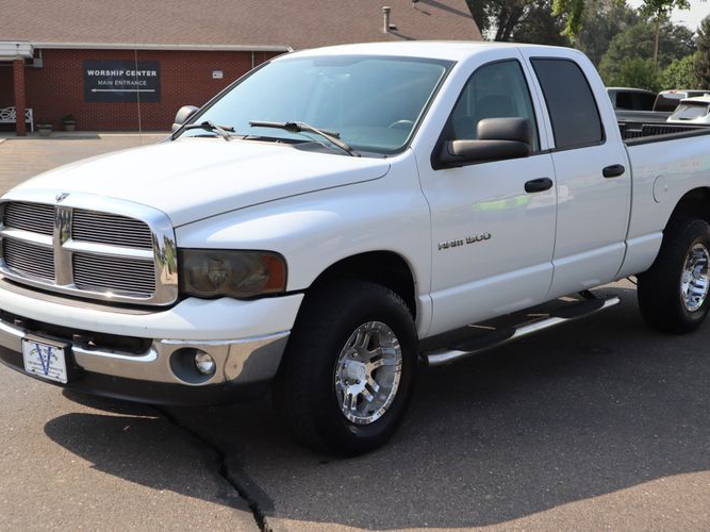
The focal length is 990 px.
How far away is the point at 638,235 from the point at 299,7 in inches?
1429

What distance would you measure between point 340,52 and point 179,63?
33.9 metres

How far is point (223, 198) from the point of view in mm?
4319

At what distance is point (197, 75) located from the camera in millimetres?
38749

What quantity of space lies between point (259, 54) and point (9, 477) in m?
35.9

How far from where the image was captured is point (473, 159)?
4.96 metres

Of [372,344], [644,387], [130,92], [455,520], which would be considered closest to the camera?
[455,520]

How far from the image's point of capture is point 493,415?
211 inches

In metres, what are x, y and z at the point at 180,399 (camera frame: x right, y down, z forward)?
(-0.75, 0.57, 4.25)

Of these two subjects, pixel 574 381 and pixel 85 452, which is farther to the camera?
pixel 574 381

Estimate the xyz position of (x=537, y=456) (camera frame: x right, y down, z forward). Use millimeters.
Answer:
(876, 920, 4750)

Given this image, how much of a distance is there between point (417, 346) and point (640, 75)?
148 ft

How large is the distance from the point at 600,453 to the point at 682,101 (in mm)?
18526

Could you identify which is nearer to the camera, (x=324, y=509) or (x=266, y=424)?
(x=324, y=509)

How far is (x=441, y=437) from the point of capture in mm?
4994

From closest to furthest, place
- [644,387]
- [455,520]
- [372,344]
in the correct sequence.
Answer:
1. [455,520]
2. [372,344]
3. [644,387]

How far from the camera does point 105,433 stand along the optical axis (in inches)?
197

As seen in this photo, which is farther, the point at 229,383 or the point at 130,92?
the point at 130,92

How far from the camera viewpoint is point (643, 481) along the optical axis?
449 centimetres

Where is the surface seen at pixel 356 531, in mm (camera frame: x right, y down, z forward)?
(4, 1062, 3949)

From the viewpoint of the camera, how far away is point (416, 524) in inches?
158

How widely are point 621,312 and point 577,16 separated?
18.2 m

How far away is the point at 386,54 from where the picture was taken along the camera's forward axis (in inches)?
224
